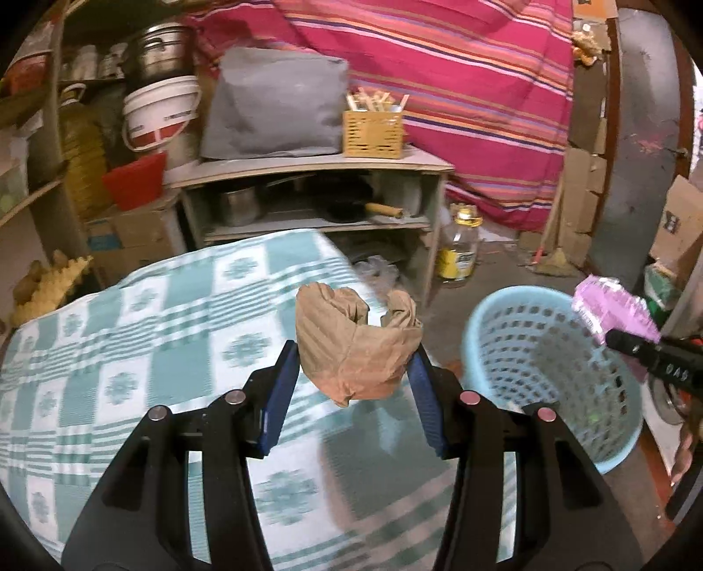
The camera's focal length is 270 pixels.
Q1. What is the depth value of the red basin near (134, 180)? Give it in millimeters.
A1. 528 mm

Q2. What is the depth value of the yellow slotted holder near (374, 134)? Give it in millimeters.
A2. 638 mm

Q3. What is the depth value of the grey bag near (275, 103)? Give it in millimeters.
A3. 608 mm

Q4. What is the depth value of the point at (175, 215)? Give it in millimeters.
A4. 604 mm

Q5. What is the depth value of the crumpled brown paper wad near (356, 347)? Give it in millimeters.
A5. 103 mm

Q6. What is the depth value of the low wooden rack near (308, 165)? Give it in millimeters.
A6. 633 mm

